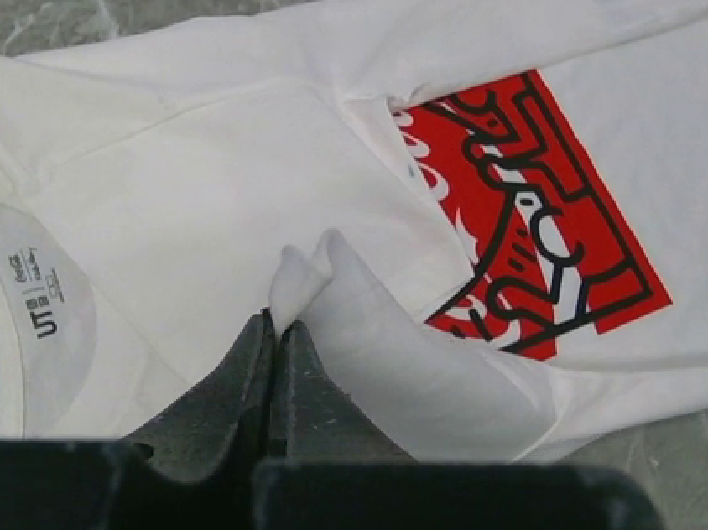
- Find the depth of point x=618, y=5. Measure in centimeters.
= 55.2
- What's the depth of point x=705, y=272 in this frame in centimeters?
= 47.5
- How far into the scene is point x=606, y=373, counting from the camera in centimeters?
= 41.2
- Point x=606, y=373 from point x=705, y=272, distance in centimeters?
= 12.7
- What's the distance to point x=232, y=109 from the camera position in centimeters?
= 39.5
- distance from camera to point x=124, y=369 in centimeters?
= 32.6
